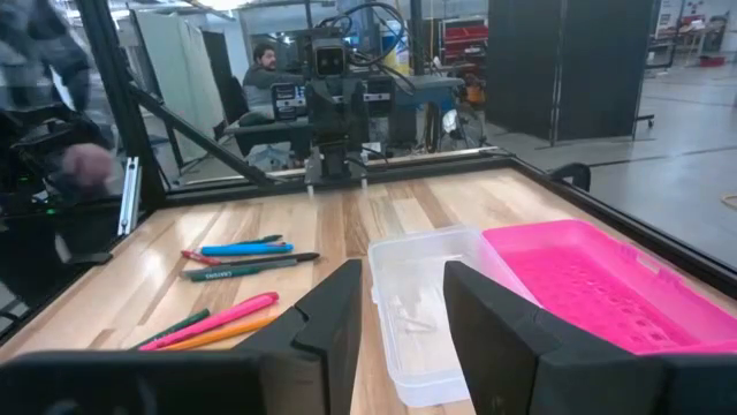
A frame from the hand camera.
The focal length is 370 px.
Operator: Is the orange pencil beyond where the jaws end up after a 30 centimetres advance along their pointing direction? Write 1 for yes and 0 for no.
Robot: 0
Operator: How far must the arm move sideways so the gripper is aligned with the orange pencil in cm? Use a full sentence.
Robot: Measured sideways from the fingers, the position of the orange pencil is 14.9 centimetres left.
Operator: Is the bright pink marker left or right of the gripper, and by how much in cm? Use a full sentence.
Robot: With respect to the gripper tips, the lateral displacement of the bright pink marker is 13.1 centimetres left.
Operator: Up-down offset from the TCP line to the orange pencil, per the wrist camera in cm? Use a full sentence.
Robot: In the gripper's frame, the orange pencil sits relative to its pointing line, up or down, at 18.5 centimetres down.
